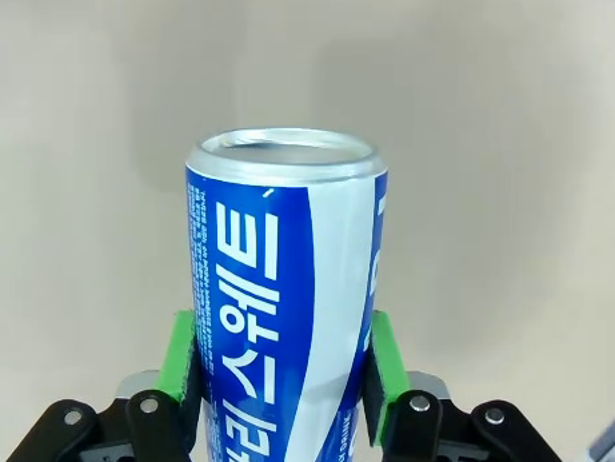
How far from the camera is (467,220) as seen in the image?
0.297 m

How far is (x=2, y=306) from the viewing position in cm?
25.3

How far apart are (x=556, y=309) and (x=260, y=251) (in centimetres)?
31.7

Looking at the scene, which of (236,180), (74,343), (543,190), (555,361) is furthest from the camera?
(555,361)

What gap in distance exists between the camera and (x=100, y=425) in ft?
0.309

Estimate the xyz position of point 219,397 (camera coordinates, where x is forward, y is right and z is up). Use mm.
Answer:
(121, -23, -44)

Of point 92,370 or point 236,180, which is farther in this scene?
point 92,370

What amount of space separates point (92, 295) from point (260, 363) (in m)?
0.190

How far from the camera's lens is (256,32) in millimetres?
238

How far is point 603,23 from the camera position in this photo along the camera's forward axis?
0.897 ft

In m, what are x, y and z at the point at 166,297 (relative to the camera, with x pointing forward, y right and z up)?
(0.273, -0.082, -0.039)

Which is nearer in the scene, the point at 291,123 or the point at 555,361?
the point at 291,123

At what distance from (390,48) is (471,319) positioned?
0.620ft

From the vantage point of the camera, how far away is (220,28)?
0.233 m

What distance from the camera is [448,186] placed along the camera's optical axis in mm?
286

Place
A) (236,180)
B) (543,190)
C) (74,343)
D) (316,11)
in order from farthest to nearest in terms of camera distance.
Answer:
(543,190)
(74,343)
(316,11)
(236,180)

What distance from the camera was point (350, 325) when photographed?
0.373ft

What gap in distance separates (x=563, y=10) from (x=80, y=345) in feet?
1.233

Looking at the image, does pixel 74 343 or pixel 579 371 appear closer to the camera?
pixel 74 343

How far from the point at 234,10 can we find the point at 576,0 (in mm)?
225

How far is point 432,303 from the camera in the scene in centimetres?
31.1

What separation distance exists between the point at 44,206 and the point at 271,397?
0.194m

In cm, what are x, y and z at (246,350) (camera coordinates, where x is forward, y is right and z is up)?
(11.2, -1.4, -2.8)
